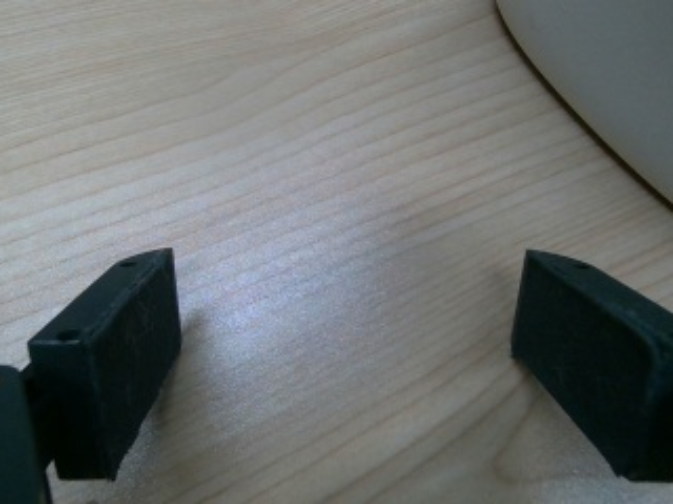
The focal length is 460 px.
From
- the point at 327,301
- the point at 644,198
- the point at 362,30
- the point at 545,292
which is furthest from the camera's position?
the point at 362,30

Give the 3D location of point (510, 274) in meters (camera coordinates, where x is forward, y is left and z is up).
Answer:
(0.115, -0.042, -0.005)

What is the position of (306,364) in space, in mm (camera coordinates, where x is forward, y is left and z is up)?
(100, 7, -25)

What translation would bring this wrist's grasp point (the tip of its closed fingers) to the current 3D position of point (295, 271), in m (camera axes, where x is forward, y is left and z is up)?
(-0.003, 0.011, 0.003)

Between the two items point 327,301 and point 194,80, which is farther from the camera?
point 194,80

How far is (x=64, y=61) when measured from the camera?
0.141 meters

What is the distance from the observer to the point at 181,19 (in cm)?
15.4

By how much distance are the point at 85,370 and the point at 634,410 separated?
7.7 centimetres

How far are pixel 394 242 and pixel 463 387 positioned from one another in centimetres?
3.8

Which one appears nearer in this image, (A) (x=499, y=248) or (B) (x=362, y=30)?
(A) (x=499, y=248)

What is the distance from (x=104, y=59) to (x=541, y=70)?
0.139 m

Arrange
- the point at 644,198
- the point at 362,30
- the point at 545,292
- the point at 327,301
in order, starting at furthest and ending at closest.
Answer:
the point at 362,30 > the point at 644,198 > the point at 327,301 > the point at 545,292

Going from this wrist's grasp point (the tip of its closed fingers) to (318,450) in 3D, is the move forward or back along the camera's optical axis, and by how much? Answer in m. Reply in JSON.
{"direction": "back", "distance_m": 0.022}

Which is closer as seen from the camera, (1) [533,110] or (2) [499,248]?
(2) [499,248]

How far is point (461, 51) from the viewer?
15.5 cm

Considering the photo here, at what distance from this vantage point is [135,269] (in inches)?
3.06

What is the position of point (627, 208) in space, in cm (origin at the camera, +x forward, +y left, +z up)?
(12.7, -7.8, 1.2)

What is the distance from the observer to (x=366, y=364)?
101mm

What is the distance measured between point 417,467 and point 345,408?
0.018 meters

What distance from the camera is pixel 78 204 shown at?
11.6 cm

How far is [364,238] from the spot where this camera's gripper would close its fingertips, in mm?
13

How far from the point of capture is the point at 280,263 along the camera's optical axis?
11.2 centimetres

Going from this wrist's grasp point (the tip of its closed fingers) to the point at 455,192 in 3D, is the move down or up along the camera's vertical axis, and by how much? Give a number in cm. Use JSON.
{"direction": "up", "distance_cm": 2.4}

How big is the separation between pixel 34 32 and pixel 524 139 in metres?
0.163

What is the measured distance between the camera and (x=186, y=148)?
12.7 cm

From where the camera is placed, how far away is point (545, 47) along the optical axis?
0.142 m

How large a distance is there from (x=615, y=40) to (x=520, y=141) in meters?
0.032
